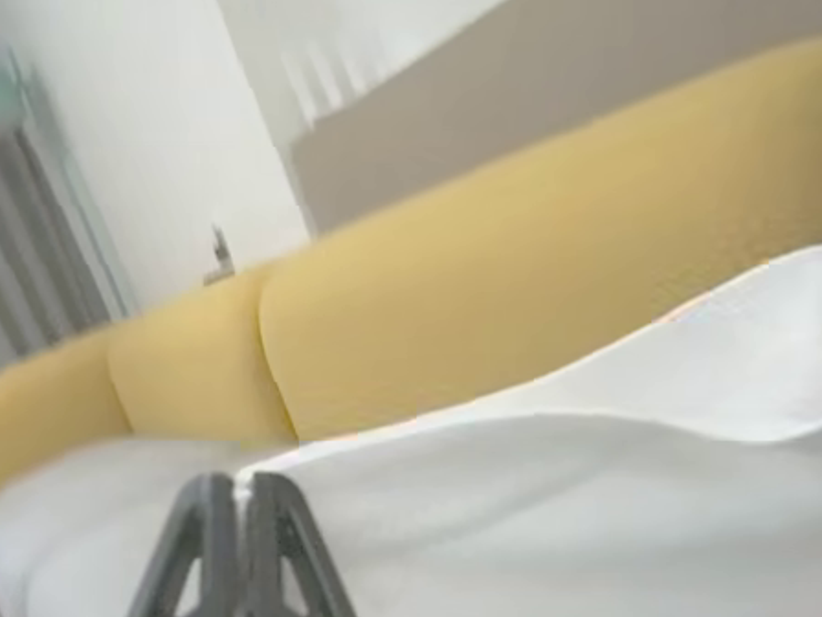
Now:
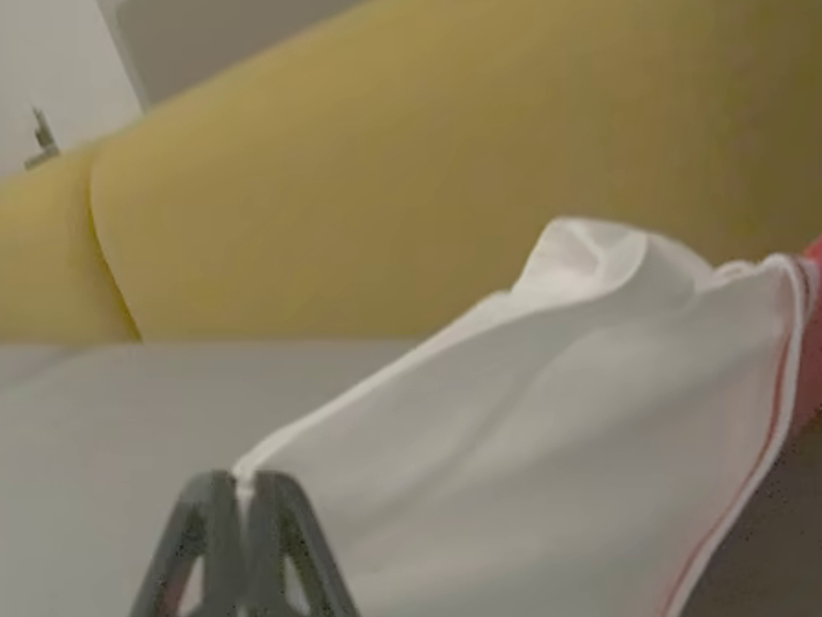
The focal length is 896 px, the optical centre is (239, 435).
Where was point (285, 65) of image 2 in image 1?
[432, 215]
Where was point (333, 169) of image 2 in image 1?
[472, 310]
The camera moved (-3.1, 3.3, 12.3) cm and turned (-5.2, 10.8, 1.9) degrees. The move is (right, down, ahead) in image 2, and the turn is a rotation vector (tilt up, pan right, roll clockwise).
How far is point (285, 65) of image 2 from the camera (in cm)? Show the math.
Match in image 1: (432, 215)
Lens distortion: small
Corrected for the turn = (432, 215) rotated by (5.2, -10.8, -1.9) degrees = (254, 129)
Parallax in y = 129 - 65 = 64 px
Pixels from centre = 129 - 435 = -306 px
Depth = (focal length · move down - pixels from centre · move ahead) / parallax = (896 · 3.3 - (-306) · 12.3) / 64 = (2956.8 - (-3763.8)) / 64 = 6720.6 / 64 = 105.0 cm
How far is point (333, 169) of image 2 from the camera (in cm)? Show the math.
Match in image 1: (472, 310)
Lens distortion: small
Corrected for the turn = (472, 310) rotated by (5.2, -10.8, -1.9) degrees = (295, 226)
Parallax in y = 226 - 169 = 57 px
Pixels from centre = 226 - 435 = -209 px
Depth = (focal length · move down - pixels from centre · move ahead) / parallax = (896 · 3.3 - (-209) · 12.3) / 57 = (2956.8 - (-2570.7)) / 57 = 5527.5 / 57 = 97.0 cm
